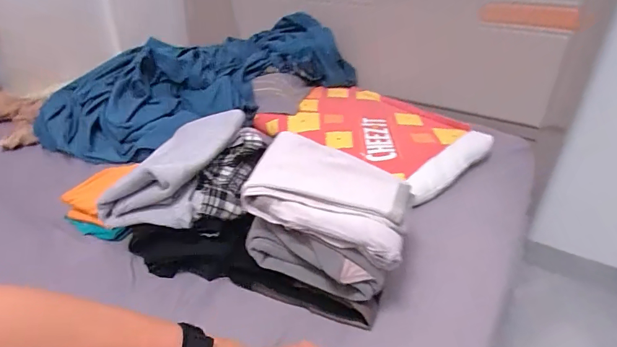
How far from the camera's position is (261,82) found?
3.756 feet

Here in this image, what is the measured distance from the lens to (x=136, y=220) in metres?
0.594

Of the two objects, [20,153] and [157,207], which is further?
[20,153]

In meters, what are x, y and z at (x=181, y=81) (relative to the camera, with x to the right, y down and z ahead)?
(-0.359, -0.259, 1.064)

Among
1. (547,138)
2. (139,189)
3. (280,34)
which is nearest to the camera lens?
(139,189)

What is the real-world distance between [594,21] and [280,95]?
0.818 metres

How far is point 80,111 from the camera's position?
1.011m

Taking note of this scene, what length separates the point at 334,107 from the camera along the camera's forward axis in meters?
1.136

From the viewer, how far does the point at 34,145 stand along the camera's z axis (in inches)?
38.87

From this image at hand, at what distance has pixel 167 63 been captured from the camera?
106.8 centimetres

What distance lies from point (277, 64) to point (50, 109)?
0.638 metres

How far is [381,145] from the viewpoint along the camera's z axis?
92.0cm

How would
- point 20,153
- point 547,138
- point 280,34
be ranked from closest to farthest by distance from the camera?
point 20,153, point 547,138, point 280,34

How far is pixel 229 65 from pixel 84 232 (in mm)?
659

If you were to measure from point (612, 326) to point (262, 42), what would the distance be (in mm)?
1415

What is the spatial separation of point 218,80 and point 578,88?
99.7 centimetres

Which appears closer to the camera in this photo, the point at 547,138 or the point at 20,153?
the point at 20,153

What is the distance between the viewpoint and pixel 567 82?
1.016m

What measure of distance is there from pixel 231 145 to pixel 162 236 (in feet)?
0.690

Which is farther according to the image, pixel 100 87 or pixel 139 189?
pixel 100 87

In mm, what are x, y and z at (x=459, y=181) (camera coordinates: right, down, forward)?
(351, 18, 879)

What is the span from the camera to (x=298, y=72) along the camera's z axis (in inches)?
47.75

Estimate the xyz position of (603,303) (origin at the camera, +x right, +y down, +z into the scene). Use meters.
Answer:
(0.941, 0.416, 1.204)
